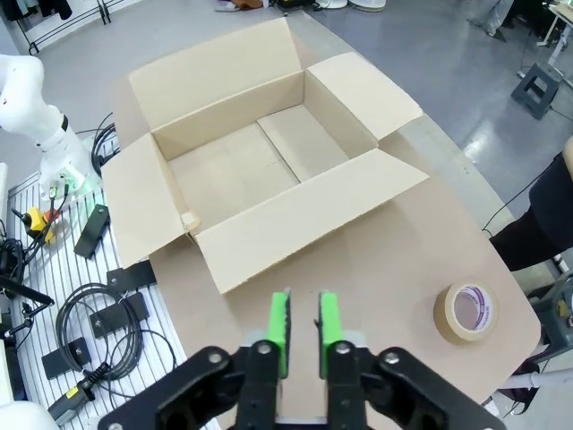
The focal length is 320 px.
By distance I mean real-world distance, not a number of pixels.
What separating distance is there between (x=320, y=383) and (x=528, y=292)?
1521 mm

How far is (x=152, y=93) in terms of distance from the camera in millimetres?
532

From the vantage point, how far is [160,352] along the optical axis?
0.61 metres

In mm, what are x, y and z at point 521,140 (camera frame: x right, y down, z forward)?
(1752, -622, 1872)

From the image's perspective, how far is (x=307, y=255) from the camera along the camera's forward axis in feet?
1.82

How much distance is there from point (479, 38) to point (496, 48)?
0.721 ft

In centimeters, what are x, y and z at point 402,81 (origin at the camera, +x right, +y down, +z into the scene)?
(85.5, -104.7, 210.2)

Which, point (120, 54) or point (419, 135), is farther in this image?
point (120, 54)

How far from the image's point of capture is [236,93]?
0.60 metres

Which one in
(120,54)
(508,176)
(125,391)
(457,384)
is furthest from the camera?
(120,54)

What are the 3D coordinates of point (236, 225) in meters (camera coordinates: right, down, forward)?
(-0.073, 0.003, 0.465)

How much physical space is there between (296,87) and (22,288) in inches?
28.89

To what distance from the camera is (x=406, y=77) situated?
2.13 meters

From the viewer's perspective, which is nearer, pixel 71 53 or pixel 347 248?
pixel 347 248

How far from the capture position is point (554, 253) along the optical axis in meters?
0.80

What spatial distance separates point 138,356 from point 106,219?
36.7cm

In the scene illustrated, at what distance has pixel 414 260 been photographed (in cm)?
54.4

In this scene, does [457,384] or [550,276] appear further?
[550,276]

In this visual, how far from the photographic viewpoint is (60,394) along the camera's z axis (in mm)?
544

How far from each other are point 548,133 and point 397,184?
2576mm

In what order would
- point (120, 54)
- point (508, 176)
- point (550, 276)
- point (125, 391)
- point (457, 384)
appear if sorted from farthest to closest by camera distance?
point (120, 54)
point (508, 176)
point (550, 276)
point (125, 391)
point (457, 384)

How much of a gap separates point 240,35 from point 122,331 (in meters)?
0.68

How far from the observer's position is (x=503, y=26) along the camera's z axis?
284.1cm
